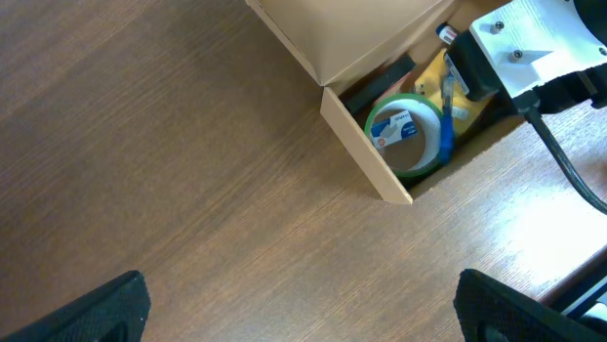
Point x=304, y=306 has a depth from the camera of 38 cm.
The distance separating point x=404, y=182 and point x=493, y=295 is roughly 28 cm.
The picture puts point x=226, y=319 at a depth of 38 cm.
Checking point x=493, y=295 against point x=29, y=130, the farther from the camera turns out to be point x=29, y=130.
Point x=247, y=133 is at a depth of 39 cm.
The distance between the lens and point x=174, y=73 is 40 cm.
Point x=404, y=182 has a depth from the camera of 35 cm.
